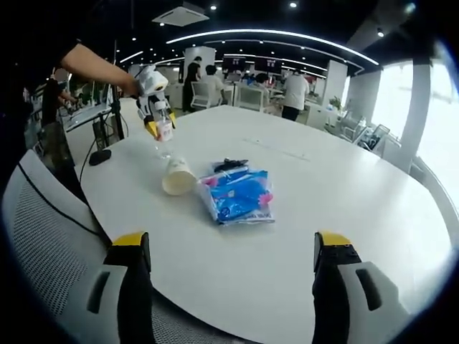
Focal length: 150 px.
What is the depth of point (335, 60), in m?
3.321
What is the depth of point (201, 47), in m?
4.311
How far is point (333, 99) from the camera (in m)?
2.683
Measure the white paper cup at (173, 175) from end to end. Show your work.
Real size ≈ 7.7 cm
Endpoints: (167, 164), (185, 193)
Apparent size = √((185 − 167)² + (193 − 164)²) = 34 px
